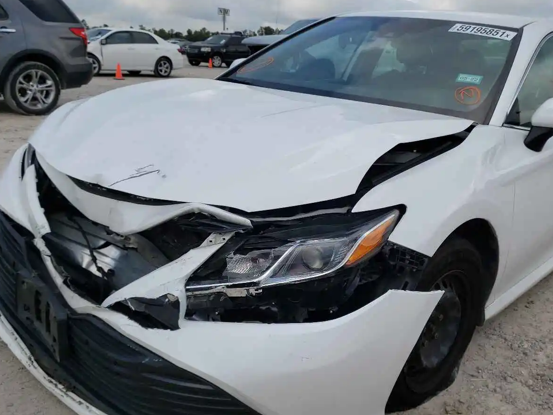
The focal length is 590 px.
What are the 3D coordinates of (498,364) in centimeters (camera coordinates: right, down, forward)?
(99, 70, 259)

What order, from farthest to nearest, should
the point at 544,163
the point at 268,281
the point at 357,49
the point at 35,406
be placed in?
the point at 357,49, the point at 544,163, the point at 35,406, the point at 268,281

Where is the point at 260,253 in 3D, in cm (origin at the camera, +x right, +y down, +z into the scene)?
(-4, 13, 171)

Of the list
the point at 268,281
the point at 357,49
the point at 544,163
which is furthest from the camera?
the point at 357,49

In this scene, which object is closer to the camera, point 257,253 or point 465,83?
point 257,253

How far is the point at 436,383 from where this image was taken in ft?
7.27

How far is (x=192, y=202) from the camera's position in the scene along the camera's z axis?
172 cm

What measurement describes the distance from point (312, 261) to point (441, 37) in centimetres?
168

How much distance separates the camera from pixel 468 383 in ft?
8.00

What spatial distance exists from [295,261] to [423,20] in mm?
1902

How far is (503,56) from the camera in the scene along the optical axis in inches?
105

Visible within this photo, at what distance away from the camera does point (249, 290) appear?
1.66 metres

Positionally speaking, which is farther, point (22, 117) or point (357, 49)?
point (22, 117)

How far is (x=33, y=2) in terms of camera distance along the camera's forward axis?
26.7 feet

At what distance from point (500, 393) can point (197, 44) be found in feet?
72.5

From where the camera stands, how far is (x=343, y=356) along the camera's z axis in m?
1.66

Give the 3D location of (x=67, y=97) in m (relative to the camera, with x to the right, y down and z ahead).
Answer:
(-3.81, -2.01, 10.89)

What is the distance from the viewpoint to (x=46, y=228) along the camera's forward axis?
1970mm

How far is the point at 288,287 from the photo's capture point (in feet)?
5.49

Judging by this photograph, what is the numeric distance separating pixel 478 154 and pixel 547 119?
1.32 ft

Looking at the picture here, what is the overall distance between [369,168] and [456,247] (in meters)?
0.44

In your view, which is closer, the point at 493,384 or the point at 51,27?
the point at 493,384

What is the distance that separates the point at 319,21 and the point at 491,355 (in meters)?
2.18
